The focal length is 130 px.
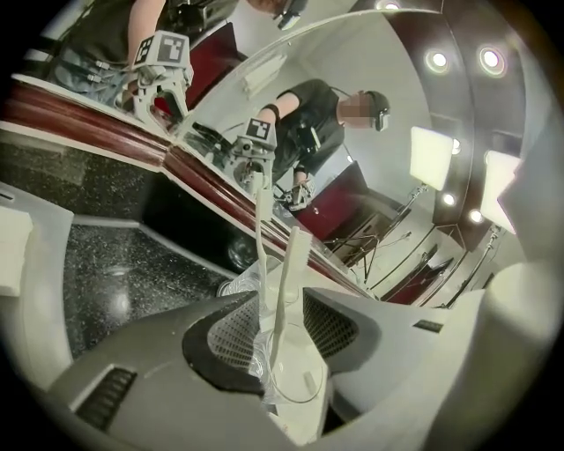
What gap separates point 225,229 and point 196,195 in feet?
0.20

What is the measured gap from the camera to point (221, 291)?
18.6 centimetres

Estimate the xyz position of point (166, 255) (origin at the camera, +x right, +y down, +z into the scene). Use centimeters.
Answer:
(-16.3, 4.8, 15.5)

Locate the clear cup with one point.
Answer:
(302,377)

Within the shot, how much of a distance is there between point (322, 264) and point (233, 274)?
0.19 m

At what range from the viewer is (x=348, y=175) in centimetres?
165.1

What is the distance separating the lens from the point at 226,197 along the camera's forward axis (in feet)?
0.52

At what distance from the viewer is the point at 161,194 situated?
0.13 m

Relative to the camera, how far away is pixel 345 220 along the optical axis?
202.9cm

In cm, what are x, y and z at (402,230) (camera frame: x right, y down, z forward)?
(148.4, 9.1, 127.2)

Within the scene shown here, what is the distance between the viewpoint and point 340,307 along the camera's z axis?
6.6 cm

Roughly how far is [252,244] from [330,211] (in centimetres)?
183.0

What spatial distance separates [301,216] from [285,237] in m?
1.59

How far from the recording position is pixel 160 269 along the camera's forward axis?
13.6cm

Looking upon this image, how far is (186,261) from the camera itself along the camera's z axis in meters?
0.18

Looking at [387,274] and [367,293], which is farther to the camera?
[387,274]

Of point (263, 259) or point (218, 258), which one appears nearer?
point (263, 259)

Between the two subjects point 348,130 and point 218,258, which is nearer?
point 218,258
